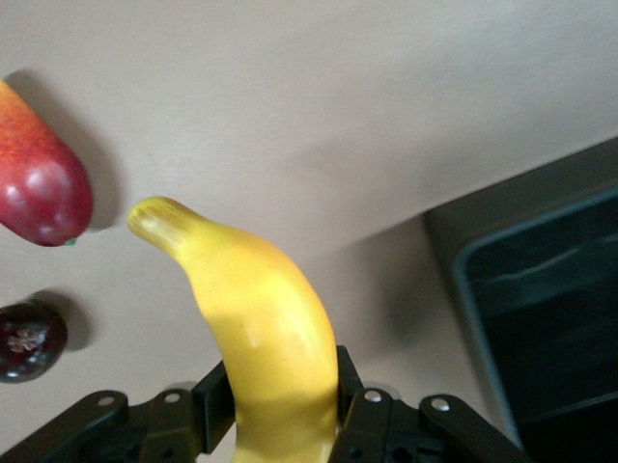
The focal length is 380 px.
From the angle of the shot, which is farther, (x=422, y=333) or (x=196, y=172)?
(x=422, y=333)

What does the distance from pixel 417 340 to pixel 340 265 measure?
0.10 m

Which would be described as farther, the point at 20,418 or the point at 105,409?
the point at 20,418

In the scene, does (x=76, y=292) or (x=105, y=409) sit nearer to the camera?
(x=105, y=409)

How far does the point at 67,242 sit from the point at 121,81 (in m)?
0.12

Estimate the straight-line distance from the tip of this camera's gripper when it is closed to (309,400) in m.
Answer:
0.05

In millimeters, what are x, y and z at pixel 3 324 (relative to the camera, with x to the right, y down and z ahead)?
(-225, 65, 270)

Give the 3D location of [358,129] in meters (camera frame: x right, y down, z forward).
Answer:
(0.033, -0.076, 0.268)

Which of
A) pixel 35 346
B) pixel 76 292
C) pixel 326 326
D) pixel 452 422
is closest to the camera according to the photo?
pixel 452 422

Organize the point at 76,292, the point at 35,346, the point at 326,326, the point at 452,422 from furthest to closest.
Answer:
1. the point at 76,292
2. the point at 35,346
3. the point at 326,326
4. the point at 452,422

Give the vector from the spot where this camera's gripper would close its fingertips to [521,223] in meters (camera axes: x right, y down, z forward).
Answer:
(0.116, -0.068, 0.022)

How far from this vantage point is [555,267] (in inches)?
11.51

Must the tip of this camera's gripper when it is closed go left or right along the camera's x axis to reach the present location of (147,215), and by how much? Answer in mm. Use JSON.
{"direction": "left", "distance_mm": 46}

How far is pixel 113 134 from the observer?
0.888 ft

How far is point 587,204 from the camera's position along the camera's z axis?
7.13 inches

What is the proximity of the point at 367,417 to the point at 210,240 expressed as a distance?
0.237 feet

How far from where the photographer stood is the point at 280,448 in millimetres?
116

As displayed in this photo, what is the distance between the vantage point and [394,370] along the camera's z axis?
1.068 ft

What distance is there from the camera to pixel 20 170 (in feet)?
0.75

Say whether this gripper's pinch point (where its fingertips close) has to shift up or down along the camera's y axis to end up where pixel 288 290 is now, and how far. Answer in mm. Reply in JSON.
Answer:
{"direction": "up", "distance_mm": 45}

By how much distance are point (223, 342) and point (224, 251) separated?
2.9 centimetres

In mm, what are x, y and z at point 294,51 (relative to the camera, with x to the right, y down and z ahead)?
(-12, -126, 254)

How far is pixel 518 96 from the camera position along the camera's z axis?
0.26 metres

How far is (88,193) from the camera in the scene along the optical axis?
25.9 centimetres

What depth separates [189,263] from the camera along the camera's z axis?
0.406 feet

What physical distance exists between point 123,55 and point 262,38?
97mm

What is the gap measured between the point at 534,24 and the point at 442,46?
6.1cm
